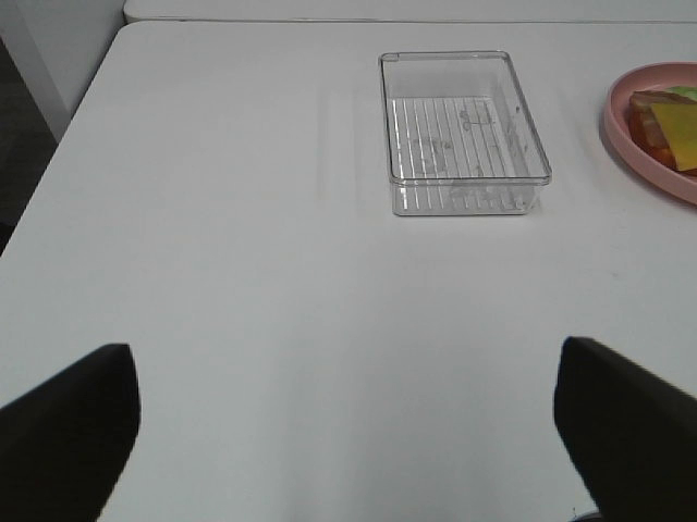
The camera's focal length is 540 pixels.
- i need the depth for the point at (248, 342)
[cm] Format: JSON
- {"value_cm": 40}
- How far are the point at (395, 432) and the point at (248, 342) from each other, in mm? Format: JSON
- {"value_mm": 123}
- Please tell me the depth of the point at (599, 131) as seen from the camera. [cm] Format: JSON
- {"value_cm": 55}
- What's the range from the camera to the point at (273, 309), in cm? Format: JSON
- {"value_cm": 41}
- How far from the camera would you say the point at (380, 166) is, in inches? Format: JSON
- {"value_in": 20}
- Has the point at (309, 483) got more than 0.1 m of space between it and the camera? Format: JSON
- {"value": true}
